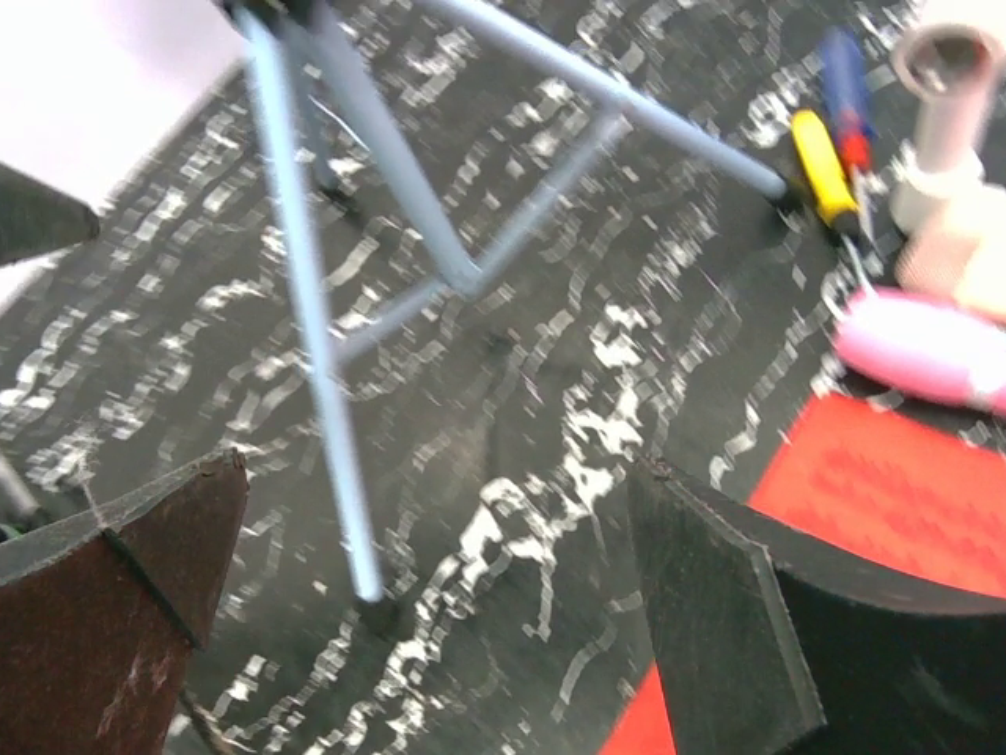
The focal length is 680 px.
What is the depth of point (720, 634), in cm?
9.7
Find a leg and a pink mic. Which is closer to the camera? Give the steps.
Leg: at (271, 85), depth ≈ 26.2 cm
Pink mic: at (910, 342), depth ≈ 32.3 cm
Depths: 26.2 < 32.3
Answer: leg
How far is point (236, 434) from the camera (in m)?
0.494
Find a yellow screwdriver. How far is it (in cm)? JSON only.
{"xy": [837, 205], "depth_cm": 39.5}
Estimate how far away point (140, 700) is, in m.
0.103
